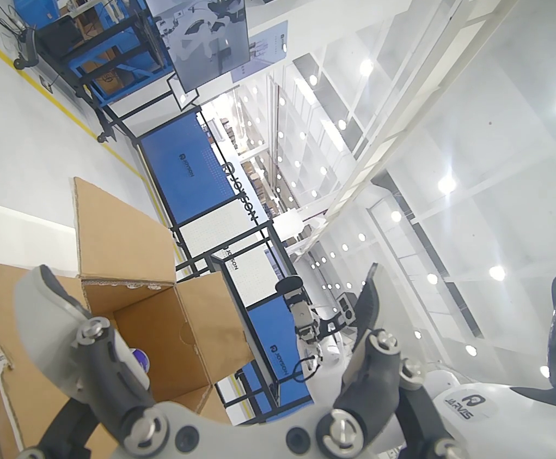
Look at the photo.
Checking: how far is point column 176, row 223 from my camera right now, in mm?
Approximately 3345 millimeters.
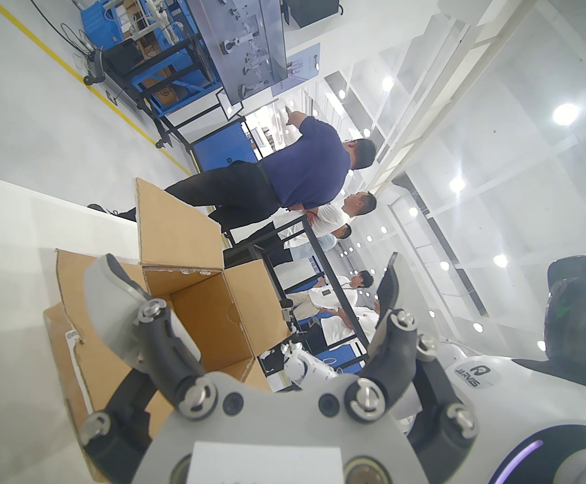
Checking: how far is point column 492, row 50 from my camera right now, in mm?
Approximately 3482 millimeters.
